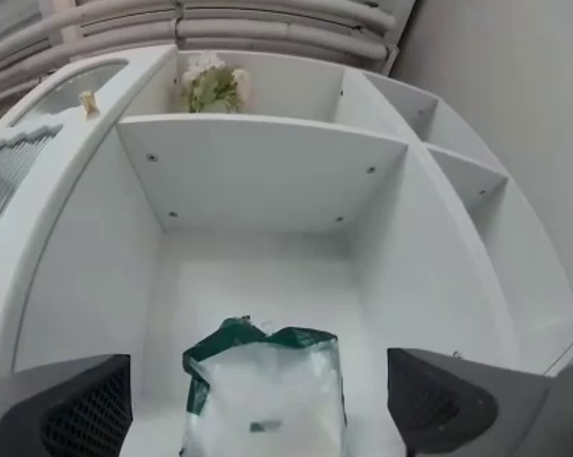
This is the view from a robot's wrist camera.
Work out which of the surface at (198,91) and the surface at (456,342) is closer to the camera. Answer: surface at (456,342)
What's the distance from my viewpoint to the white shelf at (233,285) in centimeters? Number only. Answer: 39
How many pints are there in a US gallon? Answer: Eight pints
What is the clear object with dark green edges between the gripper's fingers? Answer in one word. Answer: Bag
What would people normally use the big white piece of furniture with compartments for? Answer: It is normally used for storing or displaying things.
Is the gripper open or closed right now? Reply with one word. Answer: Open
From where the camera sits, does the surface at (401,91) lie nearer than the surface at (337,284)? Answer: No.
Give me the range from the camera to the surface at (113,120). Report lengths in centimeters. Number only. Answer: 22
